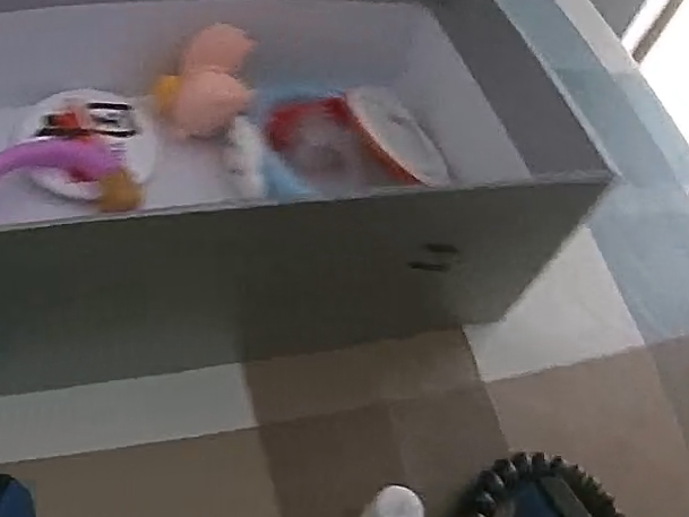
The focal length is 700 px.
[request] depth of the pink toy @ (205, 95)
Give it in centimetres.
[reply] approximately 19.1 cm
